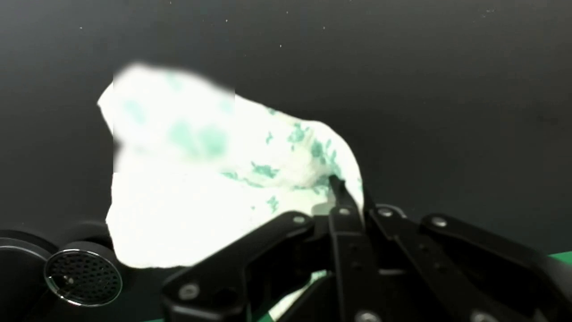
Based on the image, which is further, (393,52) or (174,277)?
(393,52)

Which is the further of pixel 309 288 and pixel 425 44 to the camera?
pixel 425 44

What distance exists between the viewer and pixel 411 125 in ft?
1.22

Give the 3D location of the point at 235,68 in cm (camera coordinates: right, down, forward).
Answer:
(-5.3, -9.6, 33.3)

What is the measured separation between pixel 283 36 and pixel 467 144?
246 mm

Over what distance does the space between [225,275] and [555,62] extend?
0.42 m

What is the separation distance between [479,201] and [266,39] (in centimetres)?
33.3

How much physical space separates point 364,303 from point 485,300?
0.03m

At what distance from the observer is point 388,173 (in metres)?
0.40

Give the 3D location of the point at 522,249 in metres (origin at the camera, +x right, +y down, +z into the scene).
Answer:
(0.076, 0.028, 0.106)

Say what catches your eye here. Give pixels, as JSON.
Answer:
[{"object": "cloth", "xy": [178, 219]}]

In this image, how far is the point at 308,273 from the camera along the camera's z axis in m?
0.12

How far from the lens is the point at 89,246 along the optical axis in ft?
1.26

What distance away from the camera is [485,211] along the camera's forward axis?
42.9cm

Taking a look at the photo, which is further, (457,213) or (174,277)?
(457,213)

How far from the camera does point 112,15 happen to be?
12.11 inches

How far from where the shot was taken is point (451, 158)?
39.2 centimetres

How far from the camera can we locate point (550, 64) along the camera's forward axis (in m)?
0.35
